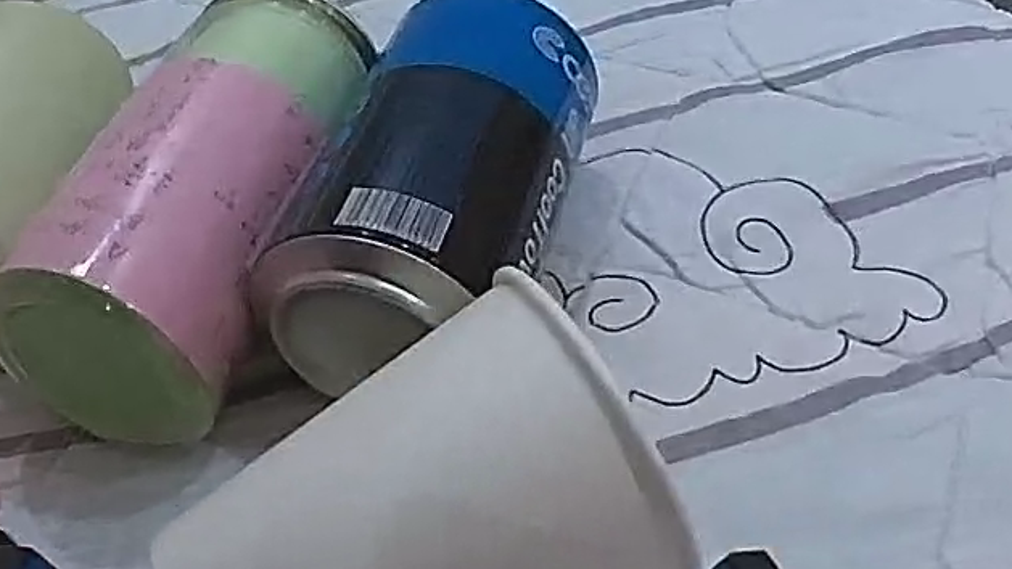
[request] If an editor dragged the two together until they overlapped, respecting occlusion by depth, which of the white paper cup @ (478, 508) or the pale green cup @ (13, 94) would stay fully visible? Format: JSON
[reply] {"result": "the white paper cup"}
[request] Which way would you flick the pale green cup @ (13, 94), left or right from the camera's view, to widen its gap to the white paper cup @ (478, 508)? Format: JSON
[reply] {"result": "left"}
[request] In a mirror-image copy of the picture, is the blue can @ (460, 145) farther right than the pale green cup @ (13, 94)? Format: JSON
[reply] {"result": "no"}
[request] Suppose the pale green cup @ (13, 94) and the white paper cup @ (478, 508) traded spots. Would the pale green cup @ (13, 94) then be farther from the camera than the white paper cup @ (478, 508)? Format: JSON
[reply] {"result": "no"}
